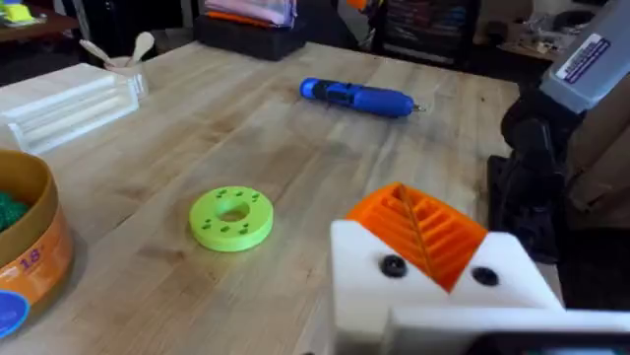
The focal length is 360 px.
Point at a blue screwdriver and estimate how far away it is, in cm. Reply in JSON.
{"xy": [356, 97], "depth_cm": 64.6}
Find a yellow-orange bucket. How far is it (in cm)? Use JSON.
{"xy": [40, 246], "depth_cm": 27.0}
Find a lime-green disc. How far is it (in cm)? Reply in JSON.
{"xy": [231, 217], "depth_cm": 40.5}
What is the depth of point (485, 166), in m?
0.55
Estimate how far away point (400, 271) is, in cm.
11.0
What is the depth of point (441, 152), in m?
0.57
